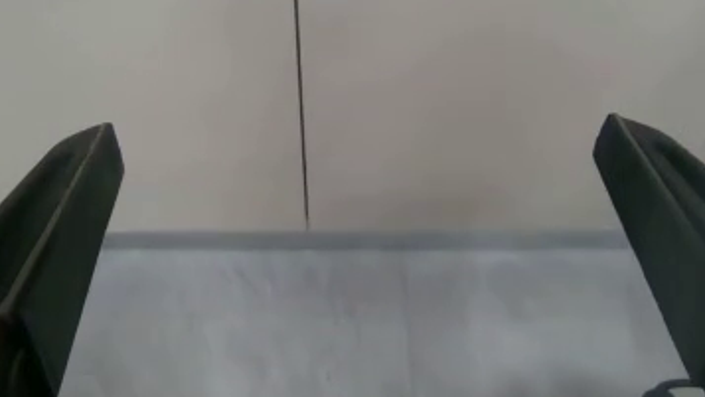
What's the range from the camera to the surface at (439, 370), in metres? about 0.729 m
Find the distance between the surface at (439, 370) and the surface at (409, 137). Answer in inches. about 11.1 in
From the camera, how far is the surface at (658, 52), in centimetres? about 53.0 cm
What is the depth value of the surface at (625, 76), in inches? about 21.6 in
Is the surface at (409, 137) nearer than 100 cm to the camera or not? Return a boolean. true
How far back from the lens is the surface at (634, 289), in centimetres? about 80.1 cm
